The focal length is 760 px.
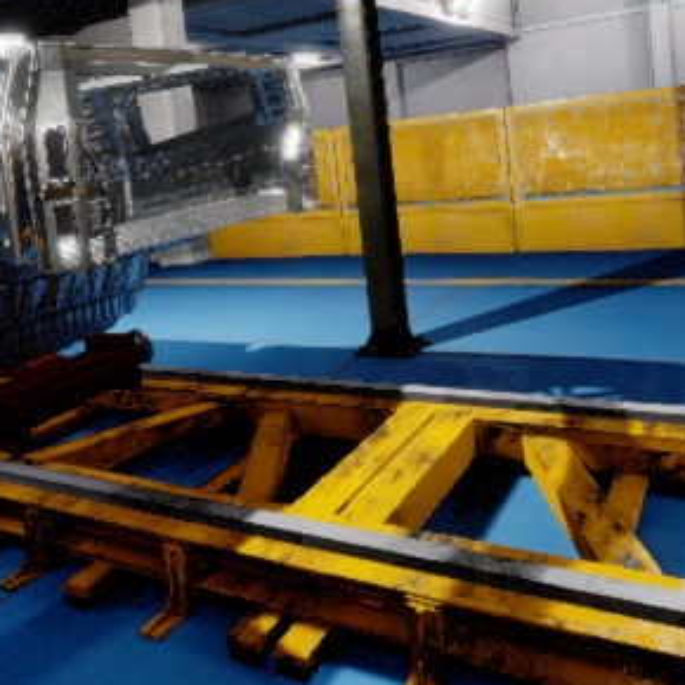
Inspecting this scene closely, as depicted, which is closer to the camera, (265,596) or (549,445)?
(265,596)

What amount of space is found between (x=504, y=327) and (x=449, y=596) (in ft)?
11.0

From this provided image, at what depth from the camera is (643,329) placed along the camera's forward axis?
488cm

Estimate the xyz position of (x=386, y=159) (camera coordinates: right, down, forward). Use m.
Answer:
(0.27, -1.14, 4.58)

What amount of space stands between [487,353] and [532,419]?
164cm

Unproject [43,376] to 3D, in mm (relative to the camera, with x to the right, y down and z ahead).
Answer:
(-1431, 147, 3602)

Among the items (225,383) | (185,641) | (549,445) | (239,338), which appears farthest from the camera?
(239,338)

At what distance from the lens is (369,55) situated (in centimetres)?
435

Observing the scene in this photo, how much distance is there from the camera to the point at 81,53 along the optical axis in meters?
2.32

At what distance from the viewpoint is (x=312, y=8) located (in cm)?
1383

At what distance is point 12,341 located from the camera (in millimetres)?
3720

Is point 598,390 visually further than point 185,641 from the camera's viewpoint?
Yes

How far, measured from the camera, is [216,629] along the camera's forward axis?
7.79 ft

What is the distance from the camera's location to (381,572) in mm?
2171

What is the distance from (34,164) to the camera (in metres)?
2.14

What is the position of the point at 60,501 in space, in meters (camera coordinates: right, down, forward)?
(-1.00, 0.54, 2.74)

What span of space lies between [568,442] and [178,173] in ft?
7.77

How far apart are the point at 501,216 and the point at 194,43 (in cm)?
1030

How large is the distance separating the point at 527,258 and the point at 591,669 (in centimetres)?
592

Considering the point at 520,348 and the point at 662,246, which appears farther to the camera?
the point at 662,246

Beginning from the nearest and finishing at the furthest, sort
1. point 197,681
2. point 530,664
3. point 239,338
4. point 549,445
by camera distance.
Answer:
1. point 530,664
2. point 197,681
3. point 549,445
4. point 239,338

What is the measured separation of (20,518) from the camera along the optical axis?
2963 millimetres

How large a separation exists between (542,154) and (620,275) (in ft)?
5.88
